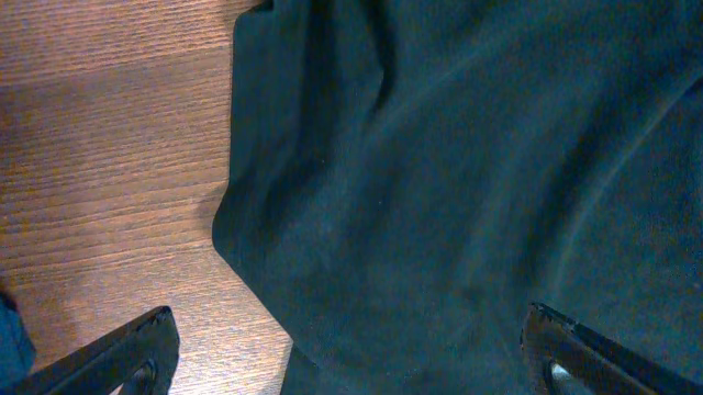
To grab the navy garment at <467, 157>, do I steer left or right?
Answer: right
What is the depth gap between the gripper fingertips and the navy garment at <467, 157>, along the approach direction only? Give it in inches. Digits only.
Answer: 4.5
